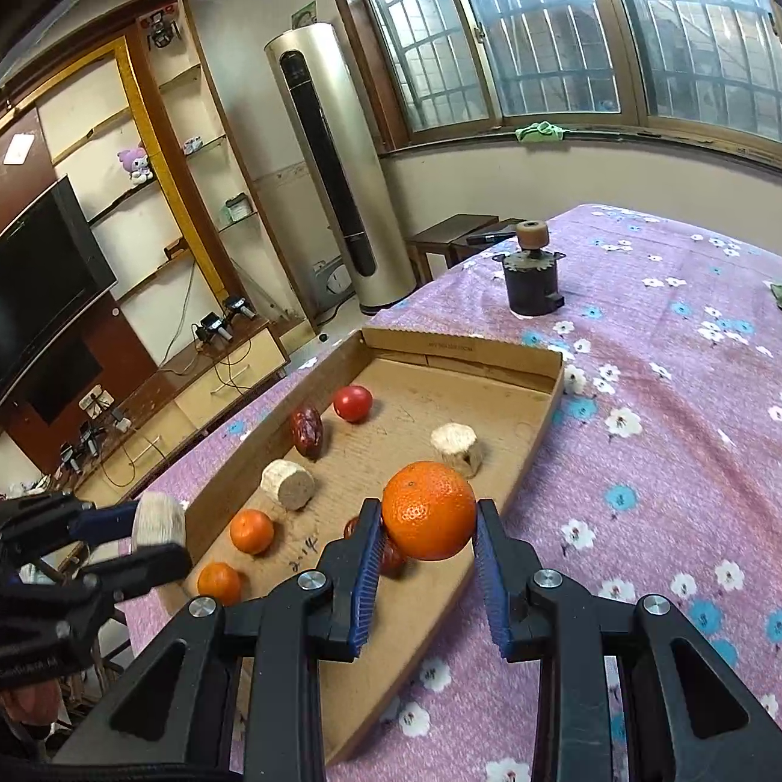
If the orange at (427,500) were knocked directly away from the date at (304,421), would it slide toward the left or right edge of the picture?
Right.
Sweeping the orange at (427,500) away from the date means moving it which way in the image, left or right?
Right.
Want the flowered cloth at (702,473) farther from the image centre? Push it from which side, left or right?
Left.
